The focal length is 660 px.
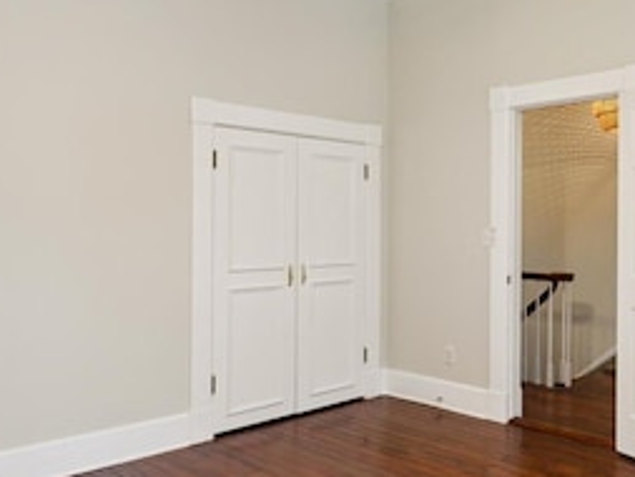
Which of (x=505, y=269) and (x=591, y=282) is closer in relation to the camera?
(x=505, y=269)

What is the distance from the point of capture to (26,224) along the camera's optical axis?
3.78 metres

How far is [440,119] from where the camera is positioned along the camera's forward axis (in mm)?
4920

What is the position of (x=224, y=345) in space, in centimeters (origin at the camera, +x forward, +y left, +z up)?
(449, 54, -68)

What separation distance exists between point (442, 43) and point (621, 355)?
2.62 m

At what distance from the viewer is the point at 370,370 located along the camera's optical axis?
5293 millimetres

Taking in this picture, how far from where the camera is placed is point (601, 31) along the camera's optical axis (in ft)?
12.7

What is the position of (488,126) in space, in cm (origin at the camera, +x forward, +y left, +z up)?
(456, -125, 80)

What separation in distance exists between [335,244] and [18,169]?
2147mm

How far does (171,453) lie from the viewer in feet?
13.8

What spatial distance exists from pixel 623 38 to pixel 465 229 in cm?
172

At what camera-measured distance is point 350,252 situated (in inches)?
203

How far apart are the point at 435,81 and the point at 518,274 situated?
5.30 ft

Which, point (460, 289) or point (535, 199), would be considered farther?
point (535, 199)

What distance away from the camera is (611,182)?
591 centimetres

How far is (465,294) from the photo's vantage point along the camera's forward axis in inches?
187

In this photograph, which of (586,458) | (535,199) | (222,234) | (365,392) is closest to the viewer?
(586,458)

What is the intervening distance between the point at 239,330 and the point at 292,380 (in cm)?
57

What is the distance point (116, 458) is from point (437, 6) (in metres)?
3.72

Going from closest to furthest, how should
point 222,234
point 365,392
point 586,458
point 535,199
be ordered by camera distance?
point 586,458 < point 222,234 < point 365,392 < point 535,199

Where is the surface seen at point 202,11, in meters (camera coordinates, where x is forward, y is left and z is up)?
(4.32, 0.67, 1.43)

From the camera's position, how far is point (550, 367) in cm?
566

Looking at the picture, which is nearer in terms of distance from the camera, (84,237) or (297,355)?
(84,237)
